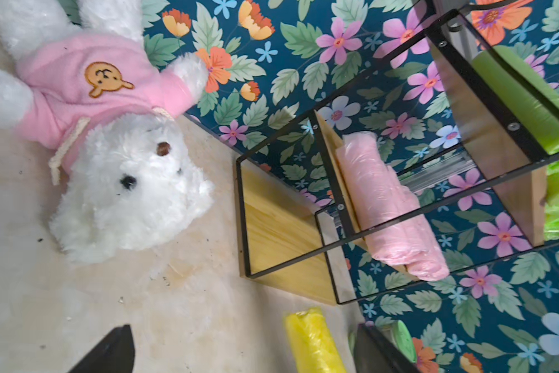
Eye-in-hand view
- With the camera turning leftward, would whatever is at the centre of the current view leave the shot earlier or later than the outermost pink roll @ (403, 244)?
= later
- Suppose two grippers wait at opposite side edges of the image. Which one, left or right, has the longer reach to the outermost pink roll @ (403, 244)?
= left
- Cutting away the image from the bottom up, is the outermost pink roll @ (403, 244) gone before the white plush bunny @ (89, 100)?
= yes
